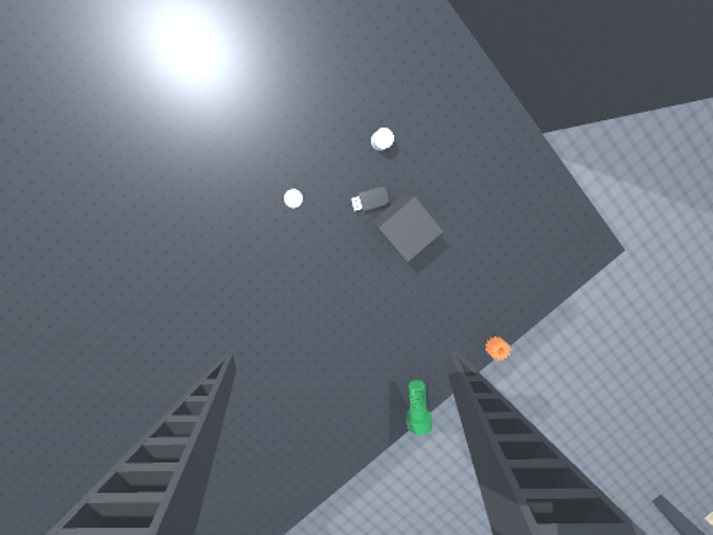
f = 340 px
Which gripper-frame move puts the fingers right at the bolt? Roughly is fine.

right 95 millimetres, down 263 millimetres, forward 158 millimetres

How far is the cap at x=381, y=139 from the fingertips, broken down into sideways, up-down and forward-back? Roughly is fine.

right 44 millimetres, up 30 millimetres, forward 259 millimetres

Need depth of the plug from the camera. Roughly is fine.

373 millimetres

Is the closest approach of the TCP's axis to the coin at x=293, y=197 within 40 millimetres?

no

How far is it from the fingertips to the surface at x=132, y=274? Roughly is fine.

332 millimetres

